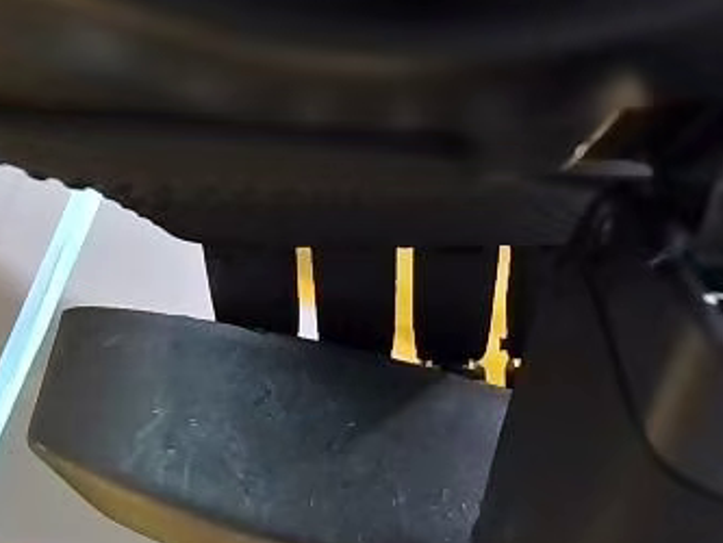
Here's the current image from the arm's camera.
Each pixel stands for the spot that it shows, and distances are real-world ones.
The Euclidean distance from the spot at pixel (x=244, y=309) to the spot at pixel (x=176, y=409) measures 1.1 inches.
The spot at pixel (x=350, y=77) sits 2.1 inches from the camera.
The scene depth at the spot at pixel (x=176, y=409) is 3.7 inches.
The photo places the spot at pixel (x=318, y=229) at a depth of 3.4 inches.
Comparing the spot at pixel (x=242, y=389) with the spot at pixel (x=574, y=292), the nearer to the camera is the spot at pixel (x=574, y=292).
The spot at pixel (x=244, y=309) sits 4.6 inches from the camera.
